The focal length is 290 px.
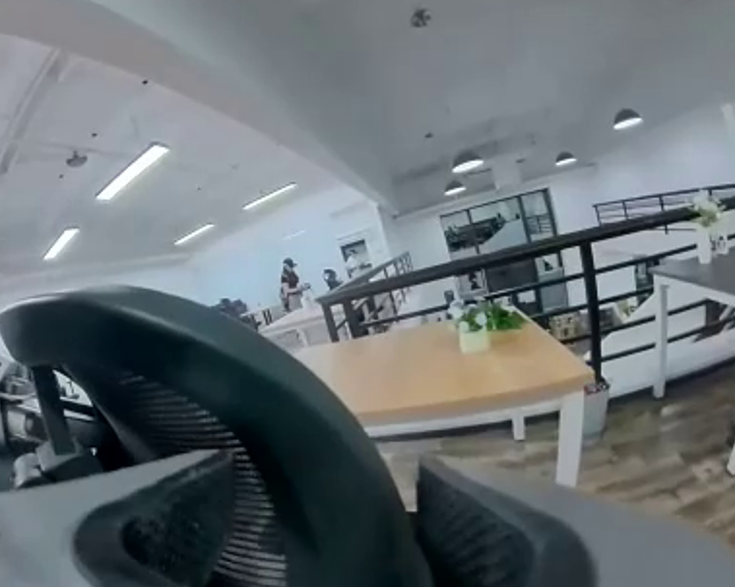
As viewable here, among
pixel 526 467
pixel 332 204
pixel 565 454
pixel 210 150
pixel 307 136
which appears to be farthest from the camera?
pixel 332 204

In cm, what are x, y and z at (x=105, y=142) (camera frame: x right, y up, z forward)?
(-323.2, 201.2, 260.7)

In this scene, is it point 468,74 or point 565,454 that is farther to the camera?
point 468,74

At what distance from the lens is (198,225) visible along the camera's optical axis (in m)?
5.832

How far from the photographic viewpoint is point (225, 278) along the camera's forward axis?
626.6cm

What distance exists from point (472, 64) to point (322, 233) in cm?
412.1

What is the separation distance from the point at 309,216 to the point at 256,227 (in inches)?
48.57

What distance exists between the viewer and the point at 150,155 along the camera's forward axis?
7.454 ft

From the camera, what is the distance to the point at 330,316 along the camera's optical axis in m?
1.854

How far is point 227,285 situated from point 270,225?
1728 millimetres

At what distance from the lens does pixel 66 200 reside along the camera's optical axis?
3075 millimetres

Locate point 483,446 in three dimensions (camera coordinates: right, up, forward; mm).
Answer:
(679, -853, 1506)

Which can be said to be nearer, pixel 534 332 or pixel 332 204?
pixel 534 332

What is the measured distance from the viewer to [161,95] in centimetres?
246.5

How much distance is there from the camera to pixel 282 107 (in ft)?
5.250

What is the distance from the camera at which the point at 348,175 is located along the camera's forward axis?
3329 millimetres

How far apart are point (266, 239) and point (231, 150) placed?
7.522 feet

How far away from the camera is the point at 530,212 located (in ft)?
23.842

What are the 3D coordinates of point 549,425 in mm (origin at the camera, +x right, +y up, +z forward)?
(1071, -737, 1488)

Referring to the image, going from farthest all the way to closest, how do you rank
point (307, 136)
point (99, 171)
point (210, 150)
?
1. point (210, 150)
2. point (99, 171)
3. point (307, 136)

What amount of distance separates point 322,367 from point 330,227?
5.242m

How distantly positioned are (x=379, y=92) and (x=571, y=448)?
14.253 feet

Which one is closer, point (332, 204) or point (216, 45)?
point (216, 45)
